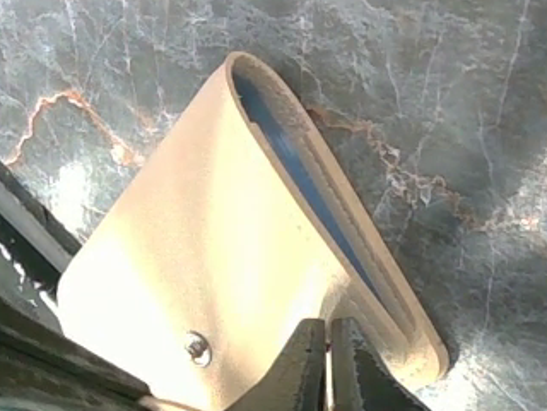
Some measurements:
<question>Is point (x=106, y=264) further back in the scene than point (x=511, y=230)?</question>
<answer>yes</answer>
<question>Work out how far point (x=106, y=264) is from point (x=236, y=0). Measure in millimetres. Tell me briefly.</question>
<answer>Close to 78 millimetres.</answer>
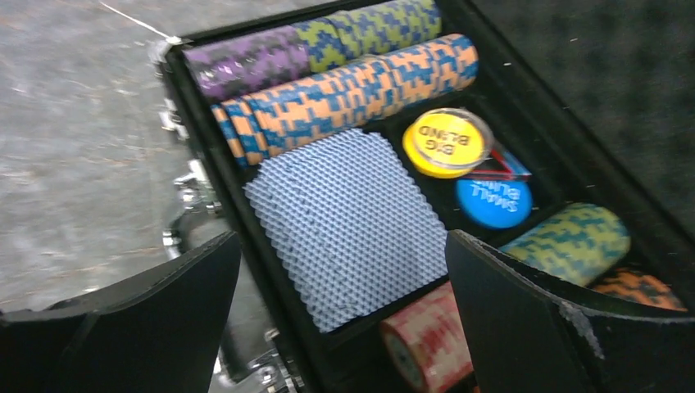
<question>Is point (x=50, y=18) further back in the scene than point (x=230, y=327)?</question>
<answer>yes</answer>
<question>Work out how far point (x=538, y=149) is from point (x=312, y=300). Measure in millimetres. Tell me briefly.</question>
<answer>Close to 171 millimetres.</answer>
